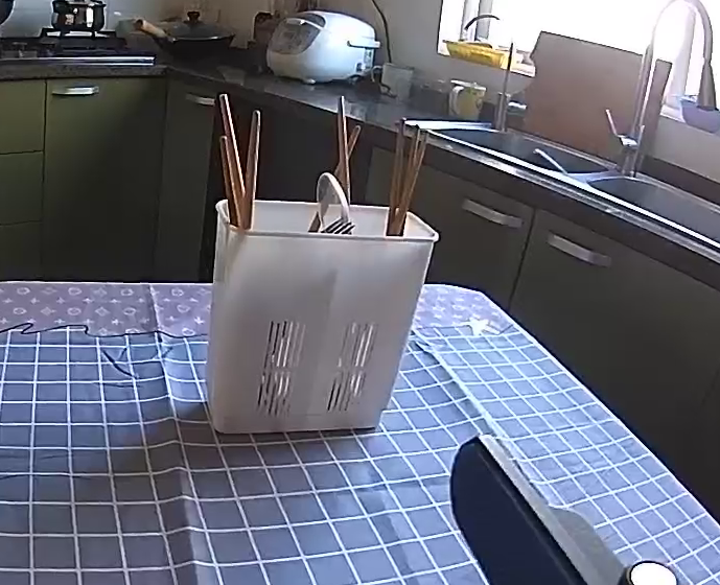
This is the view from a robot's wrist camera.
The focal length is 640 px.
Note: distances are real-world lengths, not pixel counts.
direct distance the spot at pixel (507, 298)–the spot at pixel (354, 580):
85.6 cm
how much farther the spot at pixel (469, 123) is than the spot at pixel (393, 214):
107.6 cm
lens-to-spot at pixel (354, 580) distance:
35.2 cm
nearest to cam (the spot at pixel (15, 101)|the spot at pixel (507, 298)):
The spot at pixel (507, 298)
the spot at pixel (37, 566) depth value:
29.9 cm
